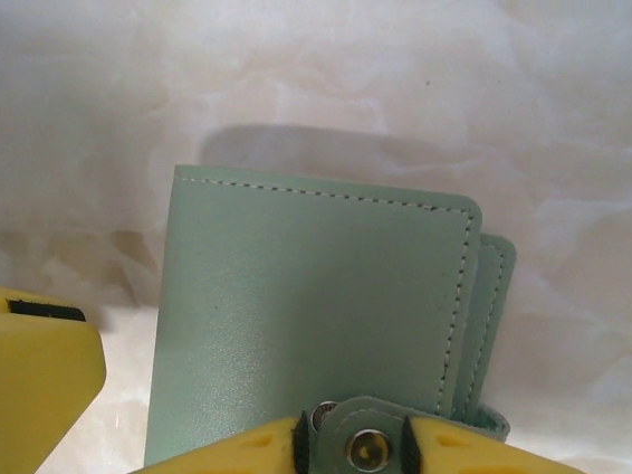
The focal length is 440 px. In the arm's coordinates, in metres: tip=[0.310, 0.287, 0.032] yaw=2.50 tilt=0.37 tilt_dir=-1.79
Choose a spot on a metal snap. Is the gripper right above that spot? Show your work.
Metal snap: pixel (369, 446)
Where the gripper would land: (356, 439)
Error right in the picture ~ 0.003 m
Error up in the picture ~ -0.002 m
Picture right, in the arm's axes = (cos(yaw), sin(yaw)) = (cos(2.50), sin(2.50)) = (-0.801, 0.598)
Picture up, in the arm's axes = (-sin(yaw), cos(yaw)) = (-0.598, -0.801)
Move = error right * picture right + error up * picture up = 0.003 * (-0.801, 0.598) + (-0.002) * (-0.598, -0.801) = (-0.001, 0.003) m
Goal = tip + move = (0.310, 0.287) + (-0.001, 0.003) = (0.309, 0.290) m
Length of the move = sqrt((-0.001)**2 + 0.003**2) = 0.003 m
Lined up (within 0.02 m)? 0.003 < 0.02, so yes
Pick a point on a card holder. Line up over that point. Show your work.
Card holder: pixel (314, 291)
Where the gripper would land: (356, 439)
Error right in the picture ~ -0.009 m
Error up in the picture ~ 0.031 m
Picture right, in the arm's axes = (cos(yaw), sin(yaw)) = (cos(2.50), sin(2.50)) = (-0.801, 0.598)
Picture up, in the arm's axes = (-sin(yaw), cos(yaw)) = (-0.598, -0.801)
Move = error right * picture right + error up * picture up = -0.009 * (-0.801, 0.598) + 0.031 * (-0.598, -0.801) = (-0.011, -0.030) m
Goal = tip + move = (0.310, 0.287) + (-0.011, -0.030) = (0.299, 0.257) m
Length of the move = sqrt((-0.011)**2 + (-0.030)**2) = 0.032 m
Lined up to begin with (within 0.02 m)? 0.032 >= 0.02, so no
